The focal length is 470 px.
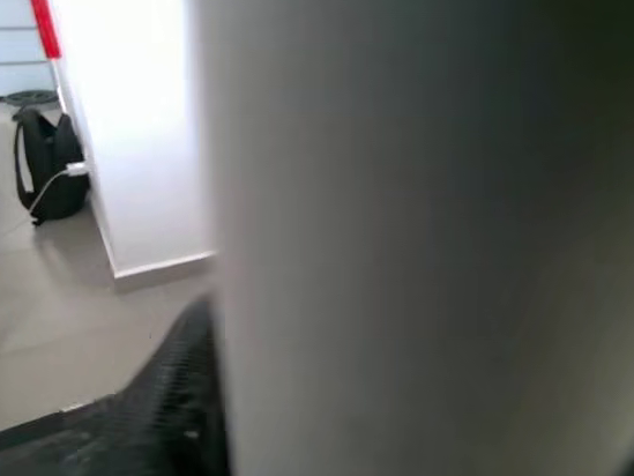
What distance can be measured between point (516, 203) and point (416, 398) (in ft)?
0.094

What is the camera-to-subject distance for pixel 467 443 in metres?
0.065

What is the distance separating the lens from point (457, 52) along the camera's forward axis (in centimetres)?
5.0

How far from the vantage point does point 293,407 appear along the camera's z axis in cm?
6.7

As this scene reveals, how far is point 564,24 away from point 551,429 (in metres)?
0.051

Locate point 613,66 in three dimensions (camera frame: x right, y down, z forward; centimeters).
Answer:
(3.1, -1.8, 5.0)

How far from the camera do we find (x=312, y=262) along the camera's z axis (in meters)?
0.061

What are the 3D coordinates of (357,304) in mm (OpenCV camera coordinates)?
(5, 9, 60)

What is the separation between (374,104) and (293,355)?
0.035m

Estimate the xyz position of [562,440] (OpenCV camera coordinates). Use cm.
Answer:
(3.5, 2.9, 6.6)

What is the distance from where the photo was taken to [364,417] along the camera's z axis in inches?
2.59

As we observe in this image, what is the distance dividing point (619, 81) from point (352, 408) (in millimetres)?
51

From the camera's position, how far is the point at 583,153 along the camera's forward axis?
0.173 ft

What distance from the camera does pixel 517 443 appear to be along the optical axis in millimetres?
66

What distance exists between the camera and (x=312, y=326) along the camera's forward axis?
2.47 inches

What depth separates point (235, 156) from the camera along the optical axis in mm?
63

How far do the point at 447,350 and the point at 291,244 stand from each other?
24 mm
